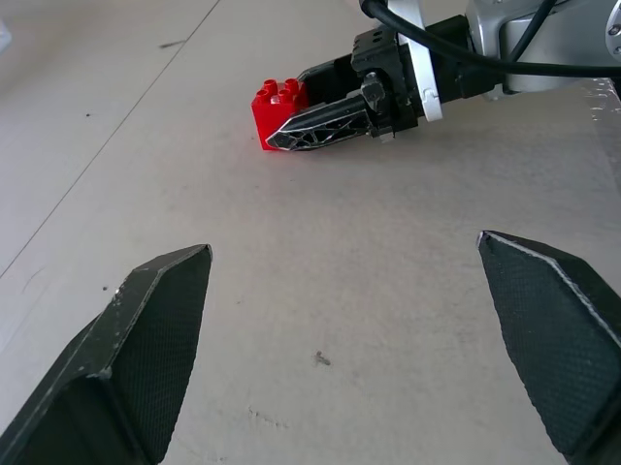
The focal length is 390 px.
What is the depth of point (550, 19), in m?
0.186
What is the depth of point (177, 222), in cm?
24.8
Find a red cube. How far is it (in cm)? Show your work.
Pixel: (277, 108)
Edge pixels: (258, 136), (296, 78)
Size in the image = sqrt((296 - 258)^2 + (136 - 78)^2) = 69 px
Actual size: about 4.7 cm
Distance from the camera = focal length * actual size / size in the image = 390 * 4.7 / 69 = 26.6 cm
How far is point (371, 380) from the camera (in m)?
0.174
